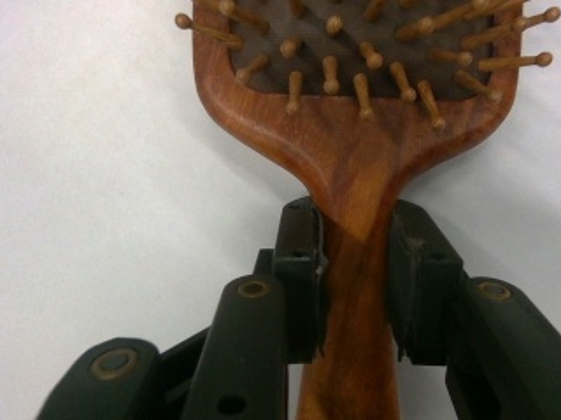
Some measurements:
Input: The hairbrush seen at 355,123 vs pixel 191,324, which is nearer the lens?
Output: the hairbrush seen at 355,123
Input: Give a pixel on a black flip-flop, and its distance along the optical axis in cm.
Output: black flip-flop not visible
